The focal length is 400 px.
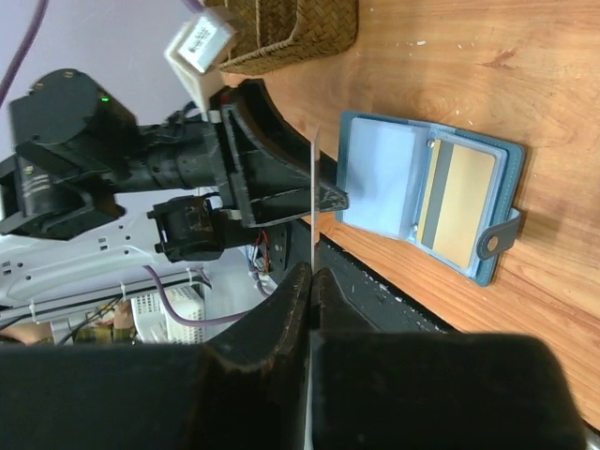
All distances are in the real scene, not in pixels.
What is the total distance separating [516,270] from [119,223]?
1.497 ft

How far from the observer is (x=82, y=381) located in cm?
3.4

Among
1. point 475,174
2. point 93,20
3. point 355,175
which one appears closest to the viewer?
point 475,174

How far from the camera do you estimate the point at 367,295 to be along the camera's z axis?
417mm

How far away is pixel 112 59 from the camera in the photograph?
711mm

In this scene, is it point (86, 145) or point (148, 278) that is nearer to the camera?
point (86, 145)

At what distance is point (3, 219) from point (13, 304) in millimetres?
209

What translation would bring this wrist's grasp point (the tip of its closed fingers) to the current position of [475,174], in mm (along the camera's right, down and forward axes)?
(116, -52, 118)

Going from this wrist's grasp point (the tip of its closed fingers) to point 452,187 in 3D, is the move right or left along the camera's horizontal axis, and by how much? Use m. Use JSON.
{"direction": "right", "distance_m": 0.107}

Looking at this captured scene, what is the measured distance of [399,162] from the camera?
31.9cm

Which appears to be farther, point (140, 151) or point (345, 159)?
point (345, 159)

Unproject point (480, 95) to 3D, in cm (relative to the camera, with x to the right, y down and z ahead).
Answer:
(12.5, -8.9, 26.7)

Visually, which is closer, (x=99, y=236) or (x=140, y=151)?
(x=140, y=151)

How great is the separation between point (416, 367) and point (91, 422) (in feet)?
0.083

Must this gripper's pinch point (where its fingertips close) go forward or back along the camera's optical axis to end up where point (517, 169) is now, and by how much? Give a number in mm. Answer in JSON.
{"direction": "forward", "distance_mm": 94}

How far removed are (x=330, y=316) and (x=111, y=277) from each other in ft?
2.877

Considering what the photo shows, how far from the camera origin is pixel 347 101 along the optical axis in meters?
0.397

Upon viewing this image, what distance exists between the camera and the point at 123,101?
0.747 m

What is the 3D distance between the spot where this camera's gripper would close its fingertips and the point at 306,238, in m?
0.362

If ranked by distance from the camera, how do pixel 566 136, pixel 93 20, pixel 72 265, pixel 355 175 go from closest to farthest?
1. pixel 566 136
2. pixel 355 175
3. pixel 72 265
4. pixel 93 20

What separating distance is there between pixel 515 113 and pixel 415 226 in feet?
0.385

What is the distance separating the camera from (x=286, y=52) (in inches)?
15.52

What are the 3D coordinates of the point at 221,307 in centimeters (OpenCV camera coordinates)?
(-16.7, 17.8, 88.7)

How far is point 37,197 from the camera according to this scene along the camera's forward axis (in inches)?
12.89

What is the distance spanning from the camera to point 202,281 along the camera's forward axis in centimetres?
95.9

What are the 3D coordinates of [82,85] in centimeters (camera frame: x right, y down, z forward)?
(-14.1, -9.1, 27.2)

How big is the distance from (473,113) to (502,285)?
12.3 cm
